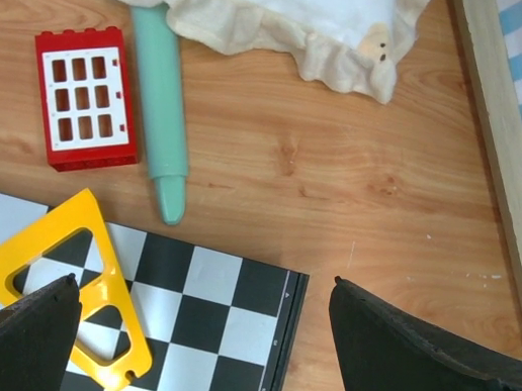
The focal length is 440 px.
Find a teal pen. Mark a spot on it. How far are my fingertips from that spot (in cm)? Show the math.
Where the fingertips would meet: pixel (204, 286), depth ≈ 14.9 cm
Teal pen: pixel (157, 44), depth ≈ 32.1 cm
Forward = object depth − fingertip depth = 32.1 − 14.9 = 17.2 cm
Right of the fingertips ≈ -3.6 cm
Down from the fingertips ≈ -15.8 cm
Straight-line distance = √(forward² + right² + down²) = √(17.2² + (-3.6)² + (-15.8)²) = 23.6 cm
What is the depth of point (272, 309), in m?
0.316
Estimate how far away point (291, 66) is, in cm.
36.6
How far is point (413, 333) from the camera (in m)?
0.096
